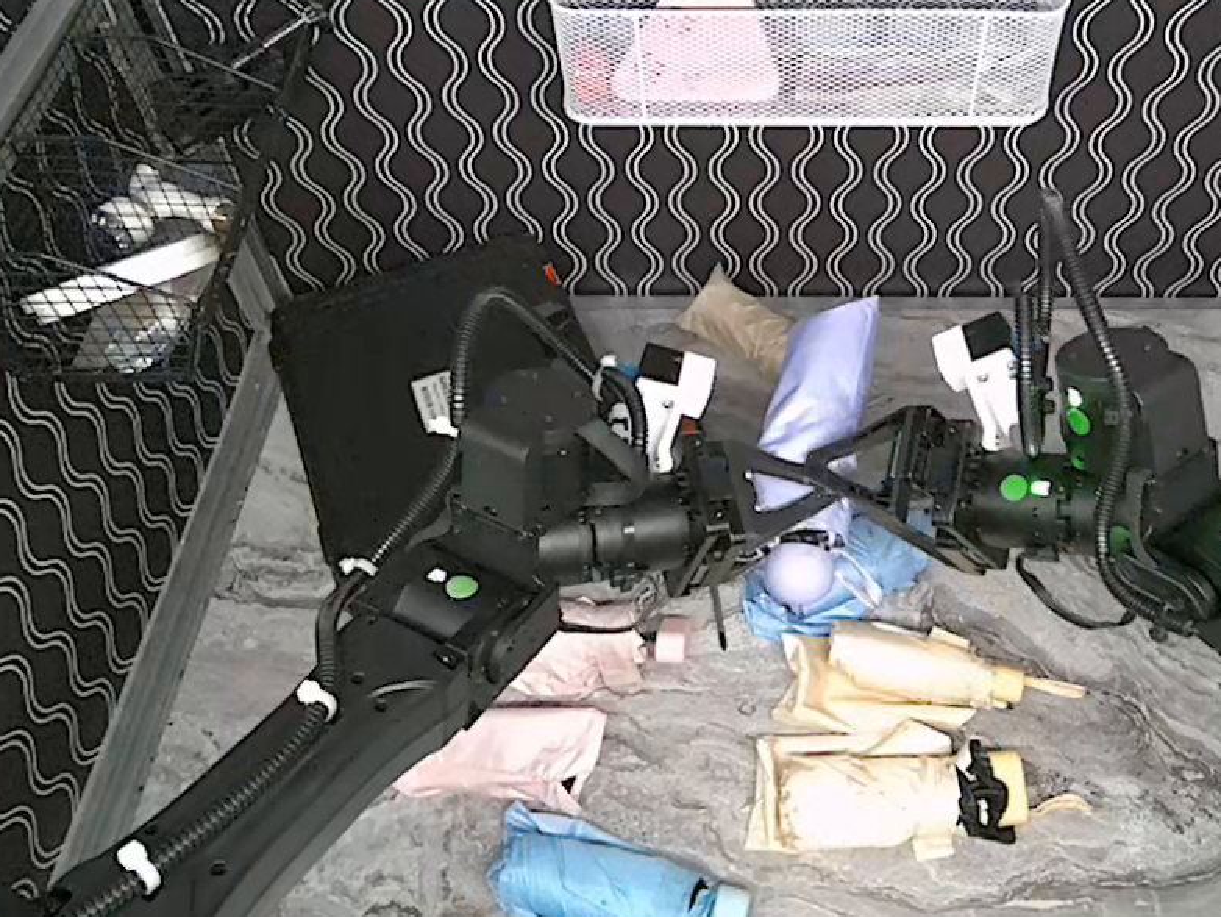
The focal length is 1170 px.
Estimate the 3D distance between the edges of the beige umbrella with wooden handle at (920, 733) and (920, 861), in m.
0.093
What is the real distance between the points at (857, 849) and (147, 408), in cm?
72.0
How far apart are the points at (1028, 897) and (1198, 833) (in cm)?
14.3
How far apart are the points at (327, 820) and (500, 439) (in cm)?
18.6
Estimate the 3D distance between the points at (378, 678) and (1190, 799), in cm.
64.9
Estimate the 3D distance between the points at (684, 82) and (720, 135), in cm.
21.2
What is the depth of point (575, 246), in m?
1.230
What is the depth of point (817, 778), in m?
0.860
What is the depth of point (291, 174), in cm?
115.7
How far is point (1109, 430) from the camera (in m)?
0.567
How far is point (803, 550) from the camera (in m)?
0.682
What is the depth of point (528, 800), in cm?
87.9
